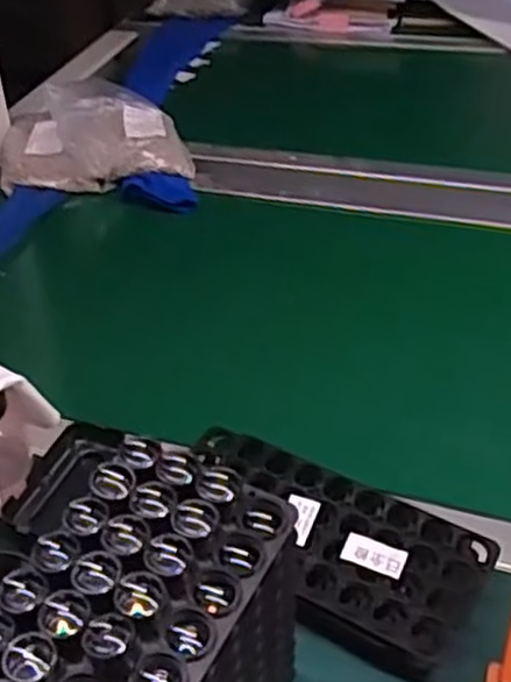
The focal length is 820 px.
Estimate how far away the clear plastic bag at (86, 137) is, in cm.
104.1
